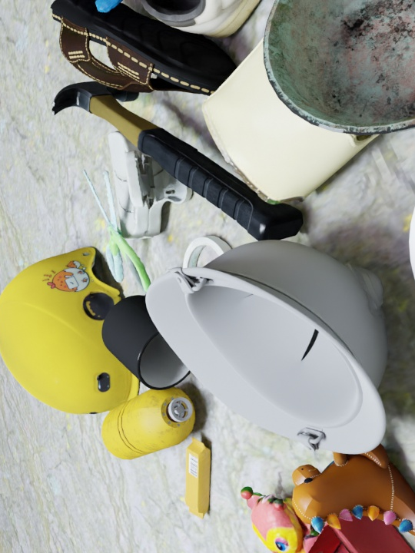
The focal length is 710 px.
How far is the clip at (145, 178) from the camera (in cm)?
78.4
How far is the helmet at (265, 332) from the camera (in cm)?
55.4
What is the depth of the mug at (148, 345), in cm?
78.7
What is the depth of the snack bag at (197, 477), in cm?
80.2
